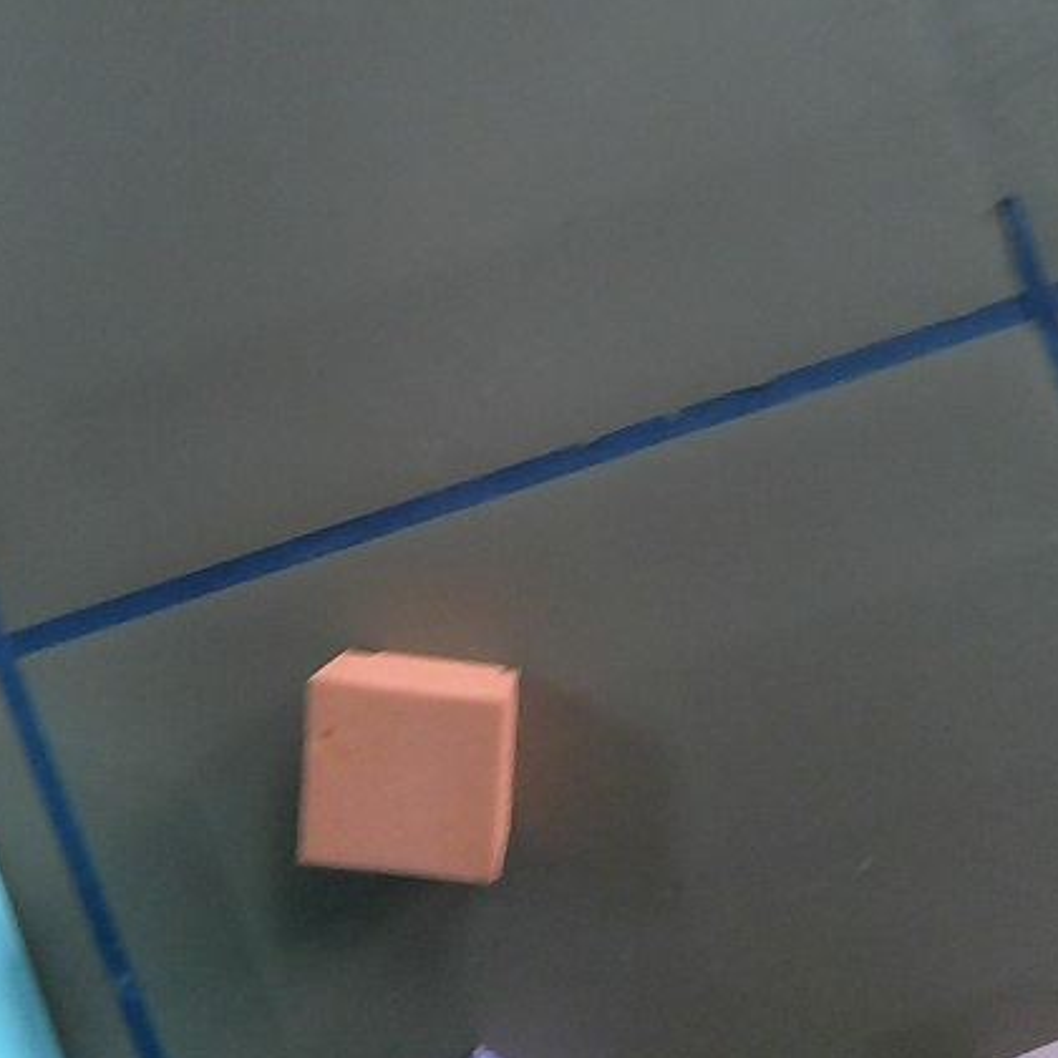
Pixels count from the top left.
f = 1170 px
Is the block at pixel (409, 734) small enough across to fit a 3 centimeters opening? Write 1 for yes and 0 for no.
0
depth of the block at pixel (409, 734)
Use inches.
14.5 inches
